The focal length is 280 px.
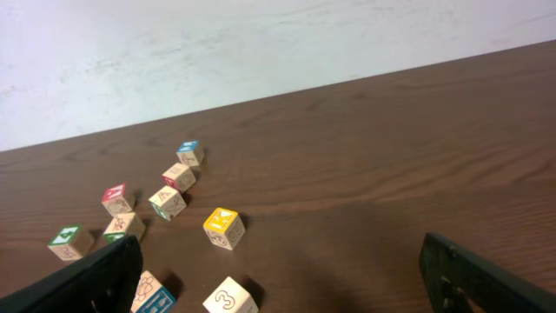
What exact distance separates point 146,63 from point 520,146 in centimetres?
62.4

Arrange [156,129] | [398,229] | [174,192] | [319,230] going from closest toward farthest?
[398,229] → [319,230] → [174,192] → [156,129]

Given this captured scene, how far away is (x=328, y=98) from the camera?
1.776ft

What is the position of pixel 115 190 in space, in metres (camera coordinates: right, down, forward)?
(-0.225, 0.050, 0.393)

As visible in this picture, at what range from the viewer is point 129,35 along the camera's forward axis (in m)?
0.54

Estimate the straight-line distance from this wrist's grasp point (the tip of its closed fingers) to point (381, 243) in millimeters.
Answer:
209

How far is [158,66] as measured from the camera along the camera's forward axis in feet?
1.86

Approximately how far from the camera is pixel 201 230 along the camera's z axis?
1.108 ft

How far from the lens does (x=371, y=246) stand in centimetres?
27.1

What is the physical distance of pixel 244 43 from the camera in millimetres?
537

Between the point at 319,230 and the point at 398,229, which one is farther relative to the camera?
the point at 319,230

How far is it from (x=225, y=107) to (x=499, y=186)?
48.5cm

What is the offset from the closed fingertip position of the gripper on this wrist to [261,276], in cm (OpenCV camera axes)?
(-1.3, 8.2, 17.7)

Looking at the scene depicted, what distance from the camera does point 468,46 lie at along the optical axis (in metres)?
0.53

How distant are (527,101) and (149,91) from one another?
2.171ft

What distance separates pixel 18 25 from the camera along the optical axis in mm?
538

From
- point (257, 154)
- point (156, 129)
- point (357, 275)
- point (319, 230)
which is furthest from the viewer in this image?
point (156, 129)

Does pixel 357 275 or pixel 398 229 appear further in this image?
pixel 398 229

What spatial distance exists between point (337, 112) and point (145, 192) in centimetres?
33.8

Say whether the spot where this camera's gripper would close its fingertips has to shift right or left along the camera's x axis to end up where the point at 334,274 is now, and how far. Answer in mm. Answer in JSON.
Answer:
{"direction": "right", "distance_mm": 54}

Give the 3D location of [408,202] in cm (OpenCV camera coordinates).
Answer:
(14.4, 5.0, 30.3)

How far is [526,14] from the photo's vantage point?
1.627 feet

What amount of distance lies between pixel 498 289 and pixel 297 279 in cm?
21.7

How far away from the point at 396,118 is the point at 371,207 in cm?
18.9

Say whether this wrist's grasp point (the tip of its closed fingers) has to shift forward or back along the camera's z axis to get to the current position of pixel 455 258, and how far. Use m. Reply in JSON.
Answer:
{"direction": "back", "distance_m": 0.018}

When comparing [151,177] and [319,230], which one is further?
[151,177]

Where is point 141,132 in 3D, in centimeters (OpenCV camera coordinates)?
(-28.8, -4.9, 60.3)
